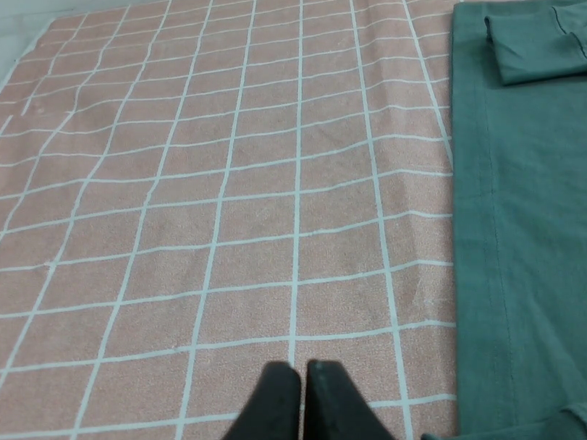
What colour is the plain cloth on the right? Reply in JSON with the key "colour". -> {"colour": "dark green"}
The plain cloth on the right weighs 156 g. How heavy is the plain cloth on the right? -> 156 g
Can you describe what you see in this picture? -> A pinkish cloth with a pale grid pattern covers a surface, with a dark green cloth lying along the right side and the dark tips of my gripper at the bottom.
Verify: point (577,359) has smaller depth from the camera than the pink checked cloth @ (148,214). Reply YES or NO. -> YES
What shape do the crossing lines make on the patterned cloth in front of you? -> Four-sided, roughly rectangular
